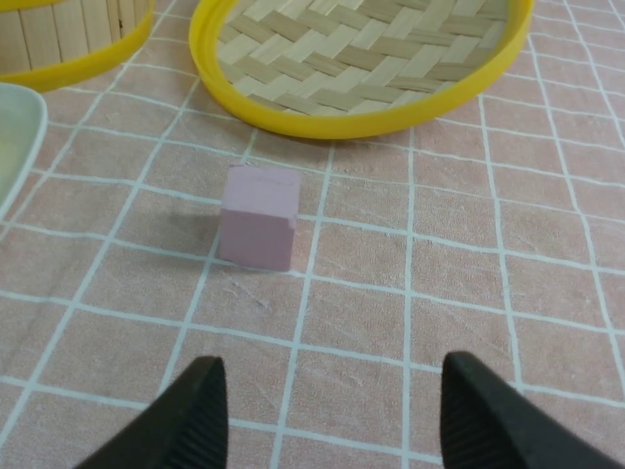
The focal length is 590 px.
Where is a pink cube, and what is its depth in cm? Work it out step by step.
Position in the image: (260, 199)
Opposite edges: (253, 268), (264, 167)
Span in pixels = sqrt((264 - 253)^2 + (268 - 167)^2) = 102 px
Actual span ≈ 4.8 cm
Distance from the camera = focal length * actual span / span in pixels = 590 * 4.8 / 102 = 27.8 cm
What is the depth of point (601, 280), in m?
0.30
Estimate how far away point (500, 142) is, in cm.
37.9
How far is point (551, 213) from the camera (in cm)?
33.4
